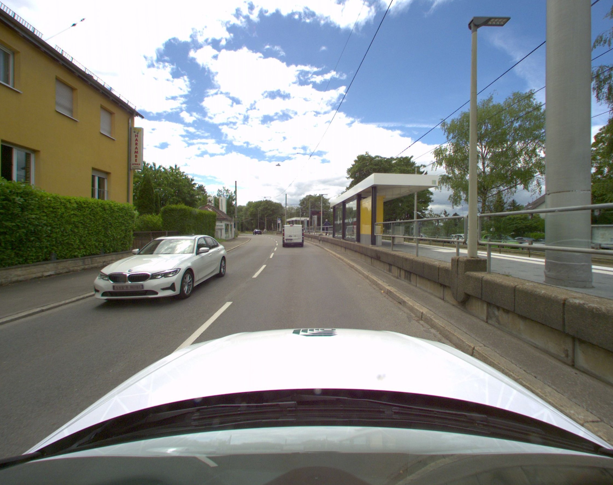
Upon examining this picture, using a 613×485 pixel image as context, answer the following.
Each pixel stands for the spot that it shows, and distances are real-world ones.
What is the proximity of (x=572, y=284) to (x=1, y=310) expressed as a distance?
9198 millimetres

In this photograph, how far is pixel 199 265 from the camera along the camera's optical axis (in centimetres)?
715

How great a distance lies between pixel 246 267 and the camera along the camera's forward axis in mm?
10974

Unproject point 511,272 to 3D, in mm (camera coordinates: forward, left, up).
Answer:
(4112, -3215, -456)

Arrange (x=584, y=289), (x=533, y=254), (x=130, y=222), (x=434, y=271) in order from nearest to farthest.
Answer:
1. (x=584, y=289)
2. (x=434, y=271)
3. (x=130, y=222)
4. (x=533, y=254)

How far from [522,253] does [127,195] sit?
82.6 feet

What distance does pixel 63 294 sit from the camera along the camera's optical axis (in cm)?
648

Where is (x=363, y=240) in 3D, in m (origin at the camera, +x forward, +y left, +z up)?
(12.00, -2.60, 0.10)

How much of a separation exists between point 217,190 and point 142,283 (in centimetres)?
6686

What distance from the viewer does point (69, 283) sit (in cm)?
751

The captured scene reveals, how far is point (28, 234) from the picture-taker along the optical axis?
24.4 ft

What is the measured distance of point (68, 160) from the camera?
11597 mm

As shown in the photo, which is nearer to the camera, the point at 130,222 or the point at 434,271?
the point at 434,271

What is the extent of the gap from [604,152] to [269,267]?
16399mm

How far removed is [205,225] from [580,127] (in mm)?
22107

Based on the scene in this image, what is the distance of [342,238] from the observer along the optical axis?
16.5 m

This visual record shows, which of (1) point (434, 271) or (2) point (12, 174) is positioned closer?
(1) point (434, 271)

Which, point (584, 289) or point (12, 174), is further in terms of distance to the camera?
point (12, 174)

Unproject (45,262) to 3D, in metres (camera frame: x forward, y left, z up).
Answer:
(8.13, 7.86, -0.57)

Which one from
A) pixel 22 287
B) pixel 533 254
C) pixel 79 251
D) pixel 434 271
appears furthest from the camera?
pixel 533 254

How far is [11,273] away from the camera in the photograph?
7.08 meters

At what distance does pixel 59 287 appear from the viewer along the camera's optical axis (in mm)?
7028

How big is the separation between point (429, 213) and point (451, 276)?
95.9 ft
